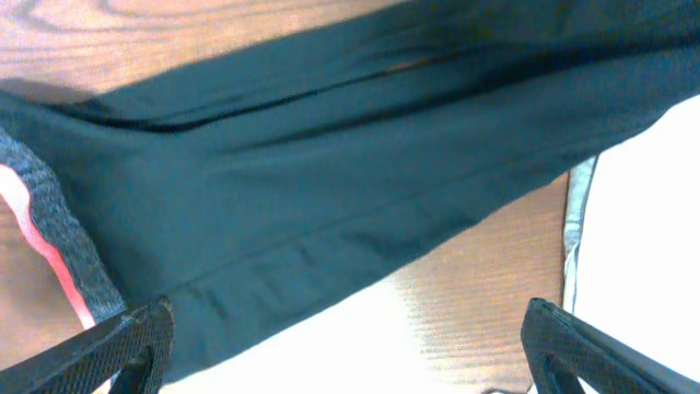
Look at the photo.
If I tell the robot to shift its gripper rightward in the camera frame, will that help it reach the red strip?
Answer:
No
Which side of the red strip do I put my fingers on to slide it closer to the gripper, left or right, in the camera view?
Answer:
Left
